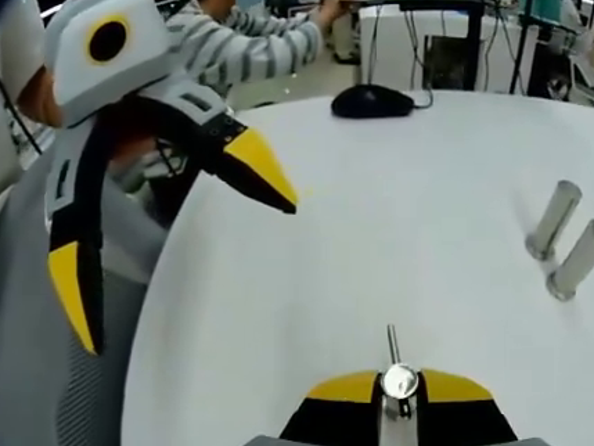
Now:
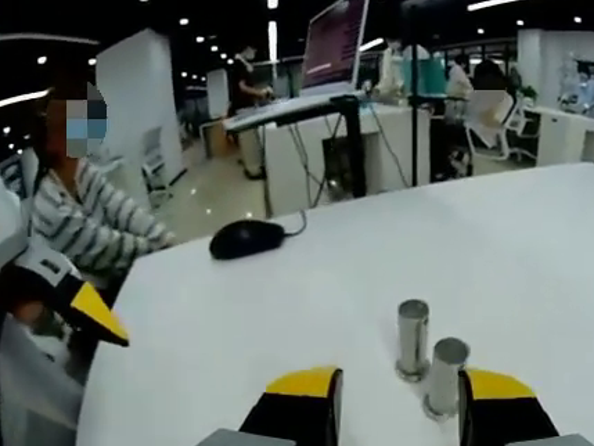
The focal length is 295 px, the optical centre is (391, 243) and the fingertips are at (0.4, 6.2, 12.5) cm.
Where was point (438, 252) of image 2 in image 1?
[559, 159]
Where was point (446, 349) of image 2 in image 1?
out of view
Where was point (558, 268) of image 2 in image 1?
out of view
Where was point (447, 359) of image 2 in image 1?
out of view
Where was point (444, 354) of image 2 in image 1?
out of view
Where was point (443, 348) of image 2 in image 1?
out of view
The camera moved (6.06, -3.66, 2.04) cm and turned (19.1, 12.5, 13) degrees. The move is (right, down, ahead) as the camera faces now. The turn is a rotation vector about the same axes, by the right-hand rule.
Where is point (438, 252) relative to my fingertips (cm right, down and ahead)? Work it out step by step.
In image 1: (559, 159)
Lens distortion: too large to triangulate
Depth ~ 34.7 cm
Right of the camera = (x - centre x) * depth / focal length = (438 - 391) * 34.7 / 295 = 5.5 cm
Down from the camera = (y - centre y) * depth / focal length = (252 - 243) * 34.7 / 295 = 1.1 cm
Offset = (right, down, depth) - fingertips = (5.5, 1.1, 34.7) - (0.4, 6.2, 12.5) = (5.1, -5.1, 22.2) cm
Between the fingers? no
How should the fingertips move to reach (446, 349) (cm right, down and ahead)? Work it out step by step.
In image 1: out of view, so can't triangulate
Depth ~ 14.6 cm
Right of the camera ~ 2.9 cm
Down from the camera ~ 5.6 cm
Offset = (right, down, depth) - fingertips = (2.9, 5.6, 14.6) - (0.4, 6.2, 12.5) = (2.5, -0.6, 2.1) cm
Between the fingers? no
